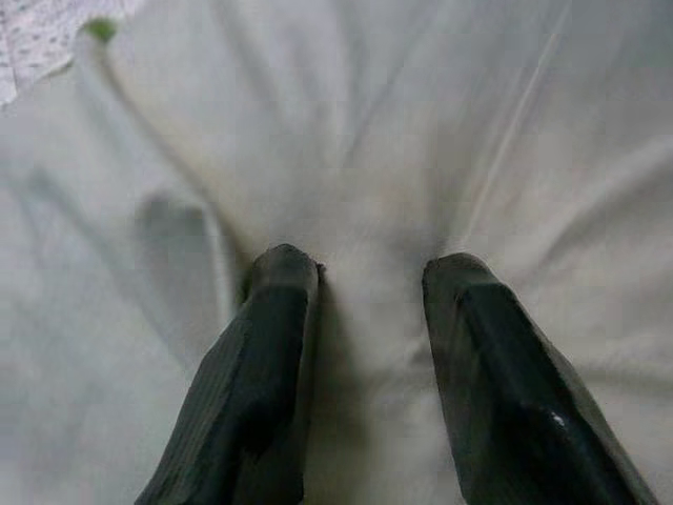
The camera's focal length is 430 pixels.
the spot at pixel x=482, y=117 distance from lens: 11 centimeters
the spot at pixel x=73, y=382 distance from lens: 9 centimeters
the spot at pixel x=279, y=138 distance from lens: 10 centimeters
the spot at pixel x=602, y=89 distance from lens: 11 centimeters
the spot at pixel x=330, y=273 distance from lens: 10 centimeters
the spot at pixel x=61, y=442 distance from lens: 9 centimeters
